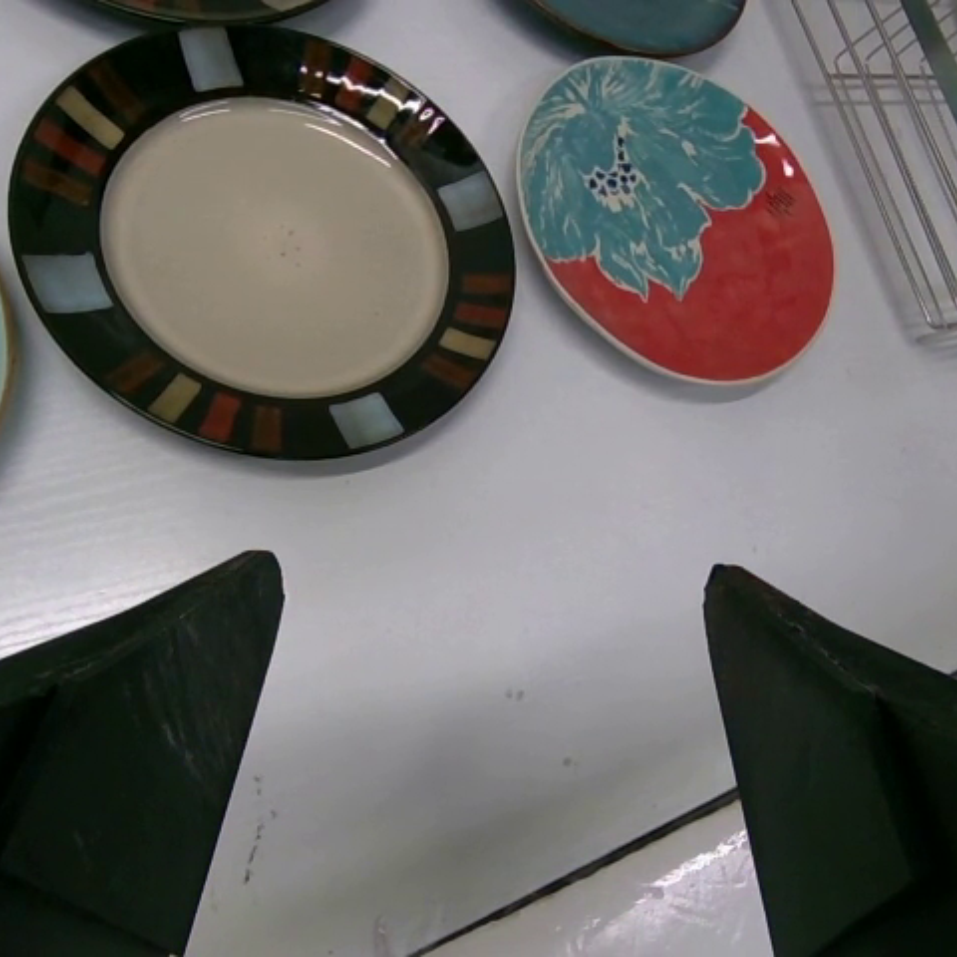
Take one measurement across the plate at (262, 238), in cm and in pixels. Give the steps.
Actual span ≈ 22.0 cm
Opposite edges: (12, 242), (511, 242)
Apparent span = 511 − 12 = 499 px
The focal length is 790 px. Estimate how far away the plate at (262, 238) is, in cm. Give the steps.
Distance = focal length × actual span ÷ apparent span = 790 × 22.0 ÷ 499 = 34.8 cm
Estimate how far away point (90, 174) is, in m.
0.337
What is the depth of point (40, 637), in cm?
30.1
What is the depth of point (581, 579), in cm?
39.5
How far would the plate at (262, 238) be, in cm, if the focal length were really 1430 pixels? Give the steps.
Distance = focal length × actual span ÷ apparent span = 1430 × 22.0 ÷ 499 = 63.0 cm
